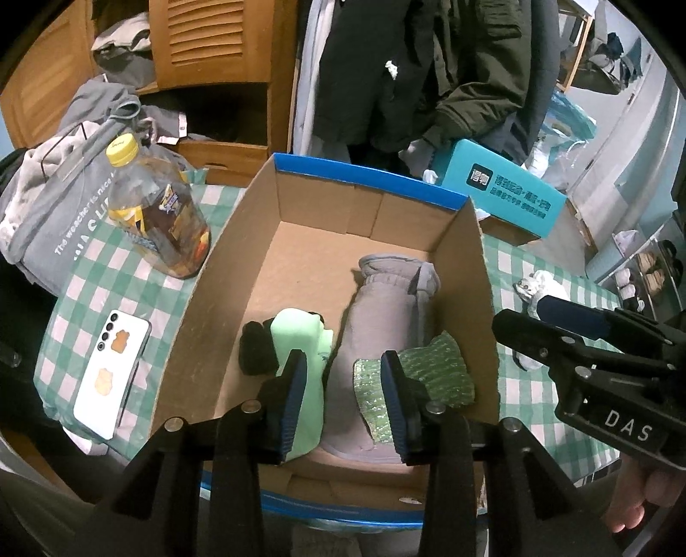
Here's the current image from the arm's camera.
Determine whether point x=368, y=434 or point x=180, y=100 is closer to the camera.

Point x=368, y=434

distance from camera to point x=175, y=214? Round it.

Approx. 8 inches

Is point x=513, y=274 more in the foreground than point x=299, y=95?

Yes

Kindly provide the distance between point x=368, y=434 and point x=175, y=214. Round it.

Approx. 11 inches

